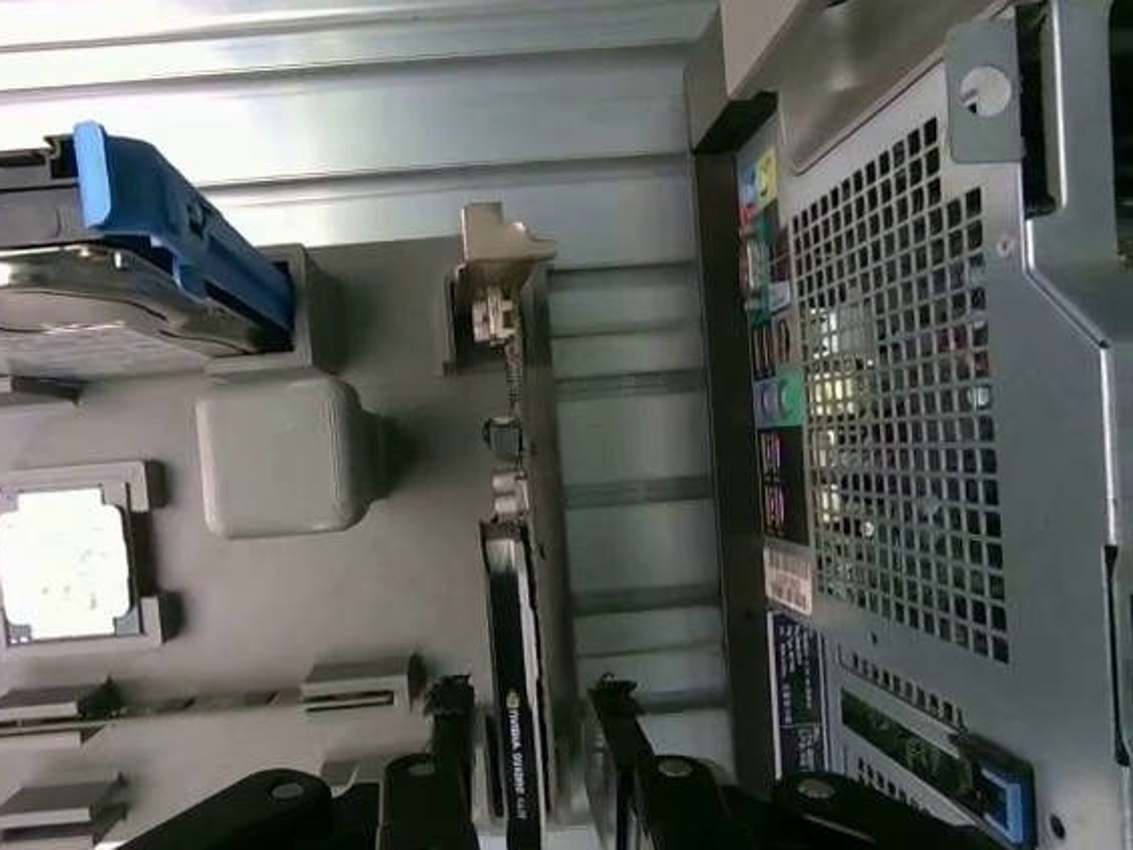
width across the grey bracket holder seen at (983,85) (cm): 1.3
